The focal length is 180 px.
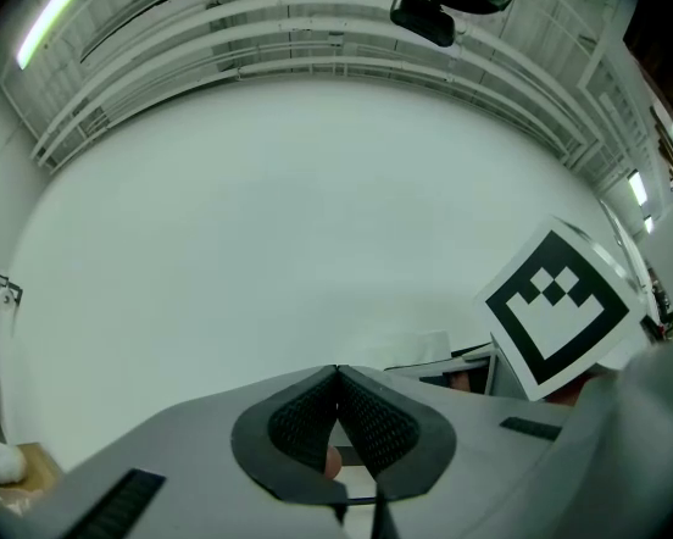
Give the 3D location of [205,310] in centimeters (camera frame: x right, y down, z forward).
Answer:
(-21.8, 6.6, 26.3)

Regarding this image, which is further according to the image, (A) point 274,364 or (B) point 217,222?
(B) point 217,222

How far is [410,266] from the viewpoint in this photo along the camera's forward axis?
1.039 feet

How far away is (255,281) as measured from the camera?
29.0cm

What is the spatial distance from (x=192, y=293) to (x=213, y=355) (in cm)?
12.0

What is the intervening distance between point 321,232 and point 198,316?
0.262 meters

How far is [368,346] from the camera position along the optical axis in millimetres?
250

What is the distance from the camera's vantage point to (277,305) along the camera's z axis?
0.274 meters

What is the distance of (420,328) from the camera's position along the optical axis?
26.9 cm

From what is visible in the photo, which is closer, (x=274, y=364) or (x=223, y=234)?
(x=274, y=364)

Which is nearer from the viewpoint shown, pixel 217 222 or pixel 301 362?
pixel 301 362

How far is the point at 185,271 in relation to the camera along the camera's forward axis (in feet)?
0.957

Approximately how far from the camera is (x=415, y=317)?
276 millimetres

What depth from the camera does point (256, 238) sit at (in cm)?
32.7

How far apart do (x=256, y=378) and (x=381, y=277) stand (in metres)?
0.249

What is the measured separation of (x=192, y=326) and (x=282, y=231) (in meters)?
0.231

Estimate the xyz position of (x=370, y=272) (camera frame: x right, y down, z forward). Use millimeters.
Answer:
(57, 5, 307)

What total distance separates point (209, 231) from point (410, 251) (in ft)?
1.316

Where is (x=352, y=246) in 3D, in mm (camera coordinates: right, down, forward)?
(29, -41, 328)

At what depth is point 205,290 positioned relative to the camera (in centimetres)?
27.8

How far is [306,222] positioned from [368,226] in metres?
0.120
